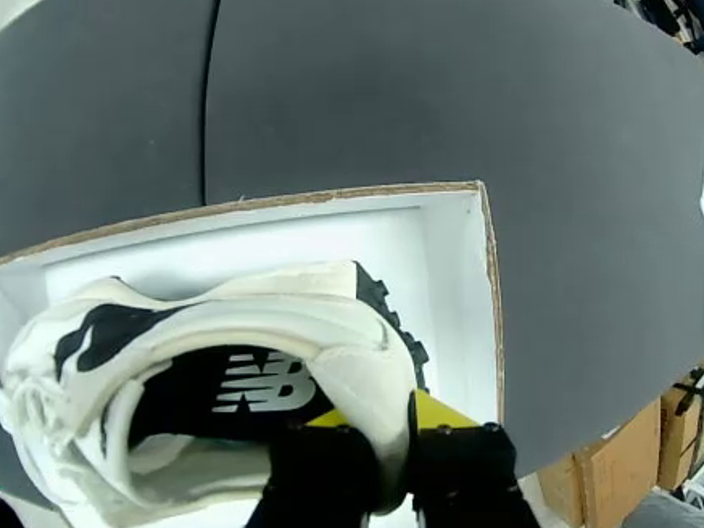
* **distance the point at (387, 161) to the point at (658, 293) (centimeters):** 42.2
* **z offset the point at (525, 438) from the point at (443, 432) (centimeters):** 22.4
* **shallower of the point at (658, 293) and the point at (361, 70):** point at (361, 70)
